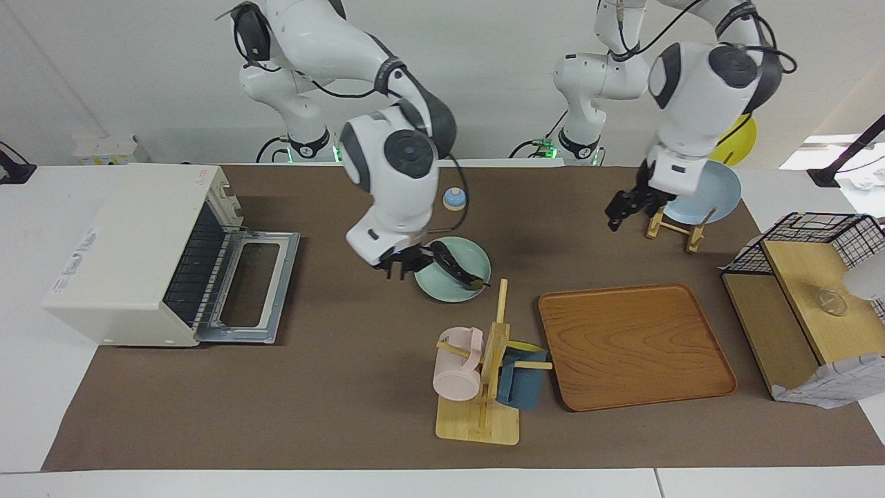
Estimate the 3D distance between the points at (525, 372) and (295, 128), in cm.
93.6
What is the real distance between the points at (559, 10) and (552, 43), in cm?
12.3
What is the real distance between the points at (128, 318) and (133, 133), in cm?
146.6
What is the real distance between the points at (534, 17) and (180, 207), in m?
1.30
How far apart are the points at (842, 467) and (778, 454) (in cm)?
11.6
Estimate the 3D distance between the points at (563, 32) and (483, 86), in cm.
35.2
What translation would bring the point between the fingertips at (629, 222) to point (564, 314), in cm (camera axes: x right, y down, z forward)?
-9.3, 20.1, 12.3
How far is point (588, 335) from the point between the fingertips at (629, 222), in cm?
26.7
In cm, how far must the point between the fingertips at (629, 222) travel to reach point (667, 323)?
28.8
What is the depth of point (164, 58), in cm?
157.8
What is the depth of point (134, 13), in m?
1.44
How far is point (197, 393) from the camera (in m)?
0.86
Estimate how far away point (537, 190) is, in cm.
120.5
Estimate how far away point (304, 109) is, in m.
1.19
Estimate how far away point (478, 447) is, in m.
0.81
